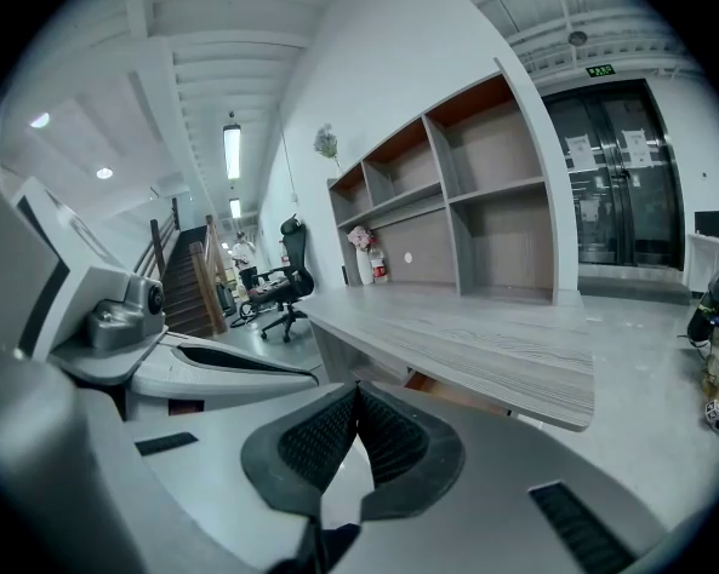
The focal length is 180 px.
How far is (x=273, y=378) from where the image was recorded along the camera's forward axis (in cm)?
9.0

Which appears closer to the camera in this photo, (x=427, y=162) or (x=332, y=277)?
(x=427, y=162)

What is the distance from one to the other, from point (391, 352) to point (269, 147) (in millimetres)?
3197

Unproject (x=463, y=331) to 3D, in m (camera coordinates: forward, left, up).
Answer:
(0.317, -0.200, -0.084)

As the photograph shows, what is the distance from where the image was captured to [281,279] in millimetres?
1572

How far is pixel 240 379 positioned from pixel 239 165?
10.318ft

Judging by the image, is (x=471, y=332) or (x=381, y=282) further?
(x=381, y=282)

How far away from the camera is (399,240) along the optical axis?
811 mm

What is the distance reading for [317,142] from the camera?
80.2 centimetres

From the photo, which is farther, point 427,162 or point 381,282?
point 381,282

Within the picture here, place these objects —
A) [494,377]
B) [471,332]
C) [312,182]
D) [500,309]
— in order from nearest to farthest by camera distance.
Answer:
[494,377], [471,332], [500,309], [312,182]

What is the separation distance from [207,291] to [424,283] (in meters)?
2.654

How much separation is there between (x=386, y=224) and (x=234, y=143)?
2262 mm

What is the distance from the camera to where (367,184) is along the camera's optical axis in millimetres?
672

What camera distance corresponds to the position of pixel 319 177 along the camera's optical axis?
1.275 m

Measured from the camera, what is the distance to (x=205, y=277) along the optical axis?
6.664 ft

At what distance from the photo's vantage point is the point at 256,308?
2663 mm

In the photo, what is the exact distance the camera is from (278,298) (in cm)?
153.6

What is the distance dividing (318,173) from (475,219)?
4.012 ft

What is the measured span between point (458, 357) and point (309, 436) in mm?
262

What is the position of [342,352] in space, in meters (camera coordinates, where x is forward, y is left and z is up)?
(0.959, 0.092, -0.362)

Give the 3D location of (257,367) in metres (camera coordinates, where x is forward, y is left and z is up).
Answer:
(0.109, 0.070, -0.055)

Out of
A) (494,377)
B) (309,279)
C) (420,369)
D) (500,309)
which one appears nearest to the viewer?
(494,377)
